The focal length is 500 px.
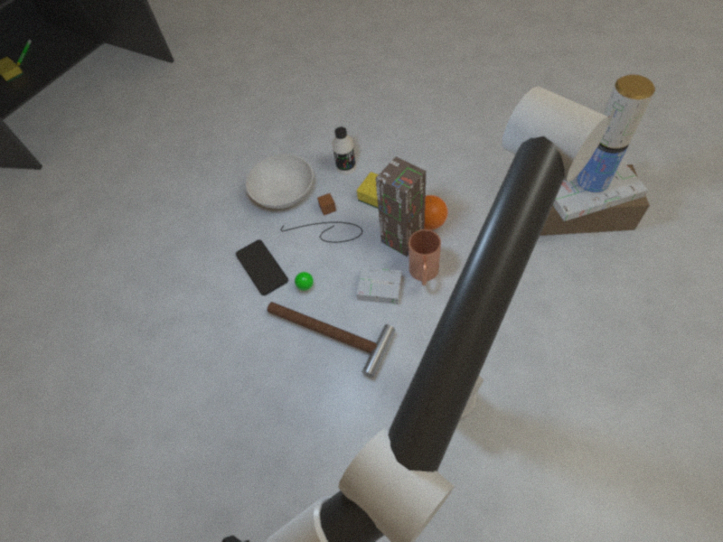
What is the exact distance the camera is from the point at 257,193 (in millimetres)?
1264

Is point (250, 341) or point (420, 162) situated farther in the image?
point (420, 162)

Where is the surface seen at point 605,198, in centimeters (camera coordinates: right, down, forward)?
(51.5, -15.3, 105.4)

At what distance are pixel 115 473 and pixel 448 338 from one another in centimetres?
80.5

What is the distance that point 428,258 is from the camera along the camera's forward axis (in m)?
1.034

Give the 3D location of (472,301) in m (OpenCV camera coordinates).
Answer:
(0.098, 0.027, 0.442)

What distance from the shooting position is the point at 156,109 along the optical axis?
1.510m

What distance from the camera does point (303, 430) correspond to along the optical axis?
95.5cm

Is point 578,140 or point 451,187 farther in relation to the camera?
point 451,187

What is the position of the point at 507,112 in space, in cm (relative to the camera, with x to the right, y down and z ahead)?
(40.1, -43.6, 137.5)

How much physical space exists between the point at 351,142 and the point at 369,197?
14.7 cm

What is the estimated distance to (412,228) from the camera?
1.086 meters

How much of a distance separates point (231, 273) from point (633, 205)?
2.940 feet

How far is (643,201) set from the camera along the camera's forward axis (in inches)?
41.98

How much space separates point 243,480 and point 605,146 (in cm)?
93.0

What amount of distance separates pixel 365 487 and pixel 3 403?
0.980 metres

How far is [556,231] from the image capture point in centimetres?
113.4

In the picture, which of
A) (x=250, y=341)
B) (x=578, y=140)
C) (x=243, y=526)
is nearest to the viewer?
(x=578, y=140)

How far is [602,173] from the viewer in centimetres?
101.2

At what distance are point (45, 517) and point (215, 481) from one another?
12.31 inches

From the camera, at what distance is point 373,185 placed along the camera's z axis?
48.05 inches

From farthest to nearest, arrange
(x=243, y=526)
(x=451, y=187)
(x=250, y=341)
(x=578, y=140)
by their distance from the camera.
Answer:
(x=451, y=187) → (x=250, y=341) → (x=243, y=526) → (x=578, y=140)

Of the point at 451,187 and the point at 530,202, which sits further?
the point at 451,187
